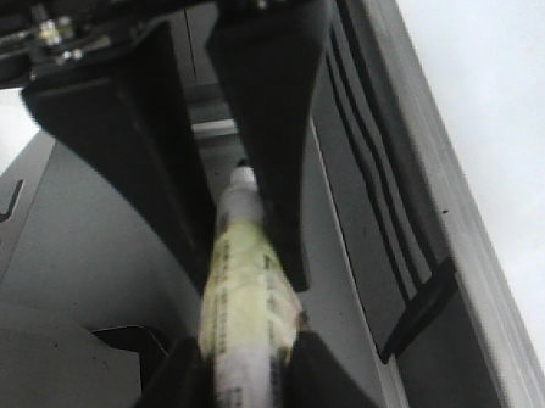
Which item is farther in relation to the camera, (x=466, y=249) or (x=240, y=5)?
(x=466, y=249)

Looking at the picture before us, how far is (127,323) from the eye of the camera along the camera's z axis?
1151mm

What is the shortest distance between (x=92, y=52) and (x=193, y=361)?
5.9 centimetres

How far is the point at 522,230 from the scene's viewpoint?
28.1 centimetres

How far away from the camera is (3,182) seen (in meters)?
0.472

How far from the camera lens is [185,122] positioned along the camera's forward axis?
0.503 ft

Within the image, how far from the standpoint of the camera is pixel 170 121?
0.442 ft

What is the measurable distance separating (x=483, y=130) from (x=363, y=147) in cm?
24.9

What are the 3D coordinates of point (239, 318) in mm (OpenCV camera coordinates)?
(-6, 22, 115)

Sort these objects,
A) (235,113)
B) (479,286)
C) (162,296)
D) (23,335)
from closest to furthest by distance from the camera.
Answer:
(235,113), (479,286), (23,335), (162,296)

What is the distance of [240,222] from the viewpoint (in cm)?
14.2

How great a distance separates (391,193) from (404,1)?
0.577 feet

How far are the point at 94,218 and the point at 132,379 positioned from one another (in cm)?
47.7

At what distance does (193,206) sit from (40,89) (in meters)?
0.042

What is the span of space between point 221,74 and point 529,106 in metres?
0.222

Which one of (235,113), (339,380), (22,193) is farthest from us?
(22,193)

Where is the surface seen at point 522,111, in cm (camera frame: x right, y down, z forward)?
(11.9, -4.4, 29.2)

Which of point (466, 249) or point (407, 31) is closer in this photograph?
point (466, 249)

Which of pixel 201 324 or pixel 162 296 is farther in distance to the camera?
pixel 162 296

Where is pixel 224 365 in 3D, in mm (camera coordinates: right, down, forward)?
(-9, 29, 106)

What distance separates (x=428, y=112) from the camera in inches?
13.03

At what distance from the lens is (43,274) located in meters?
1.198

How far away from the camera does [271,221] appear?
133mm
